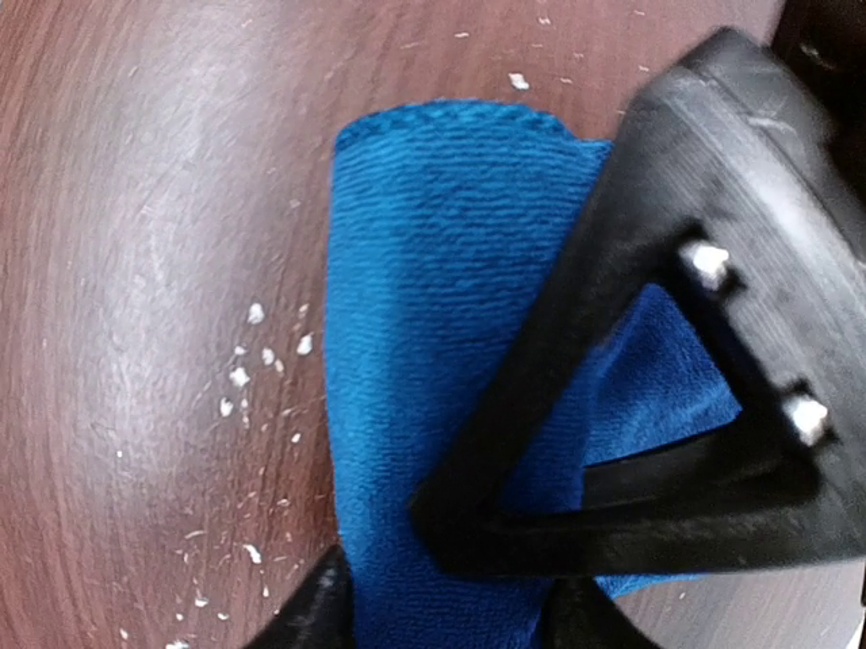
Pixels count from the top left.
**Question:** Which way is the blue towel at (462,195) from the hand, and how far along each of the hand's axes?
**Answer:** Right by 1mm / up by 78mm / forward by 2mm.

